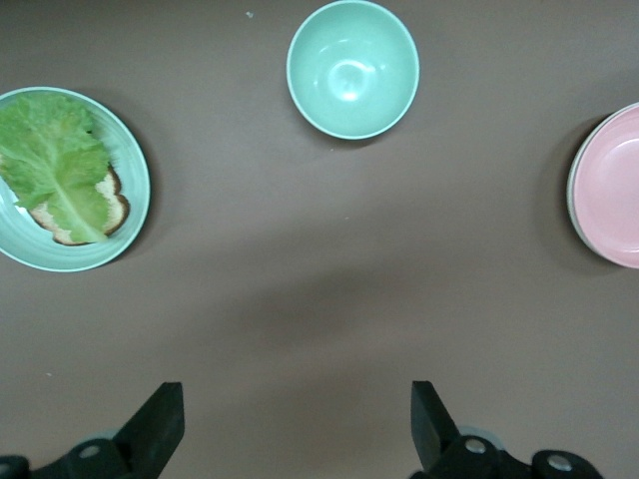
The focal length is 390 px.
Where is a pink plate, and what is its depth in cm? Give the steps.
Pixel: (604, 174)
Opposite edges: (603, 122), (603, 256)
Apparent size = 256 - 122 = 134 px
Physical size ≈ 16.1 cm
Depth = focal length * physical size / apparent size = 390 * 16.1 / 134 = 46.9 cm
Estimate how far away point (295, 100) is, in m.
0.386
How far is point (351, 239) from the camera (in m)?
0.473
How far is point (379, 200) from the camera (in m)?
0.467
